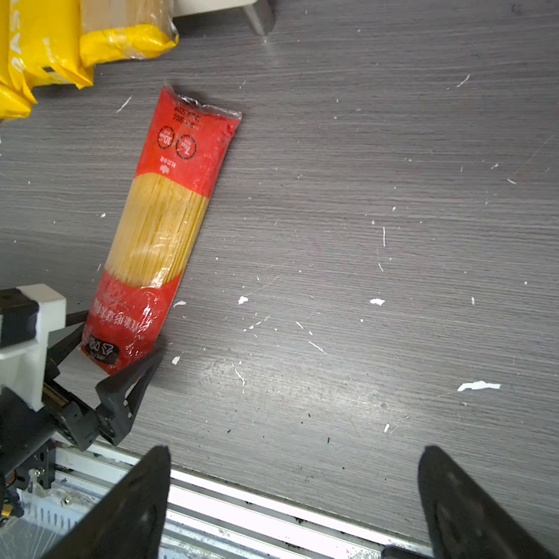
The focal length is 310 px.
**Question:** The red pack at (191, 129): nearer than 64 centimeters to the end effector's fingertips?
**Answer:** Yes.

